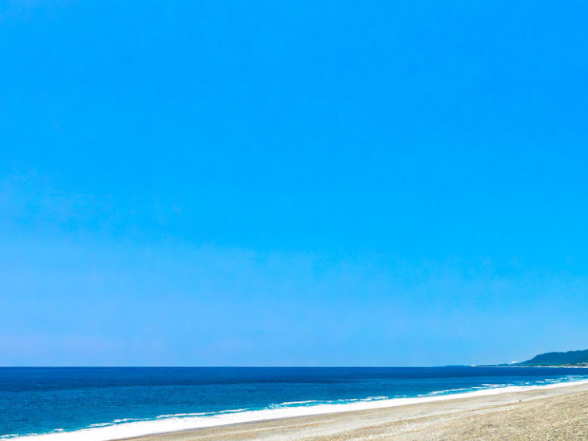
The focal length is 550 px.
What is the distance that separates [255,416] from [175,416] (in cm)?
928

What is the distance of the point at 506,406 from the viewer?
43.7 meters

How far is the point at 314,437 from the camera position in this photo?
32.2 metres

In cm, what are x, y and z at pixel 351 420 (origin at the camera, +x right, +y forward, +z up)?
(460, 4198, -1609)

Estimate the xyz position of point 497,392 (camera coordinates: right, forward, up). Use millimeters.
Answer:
(29429, 75444, -25071)

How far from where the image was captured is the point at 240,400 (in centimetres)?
7712

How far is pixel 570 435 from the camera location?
69.9 feet

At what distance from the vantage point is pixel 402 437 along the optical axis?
92.6ft

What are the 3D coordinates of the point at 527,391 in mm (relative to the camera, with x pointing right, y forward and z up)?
(33405, 74670, -24766)

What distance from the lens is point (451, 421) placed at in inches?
1269

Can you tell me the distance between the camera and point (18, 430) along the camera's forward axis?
45.9 m

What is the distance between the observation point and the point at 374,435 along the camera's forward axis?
30.5 metres

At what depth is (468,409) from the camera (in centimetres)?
4504
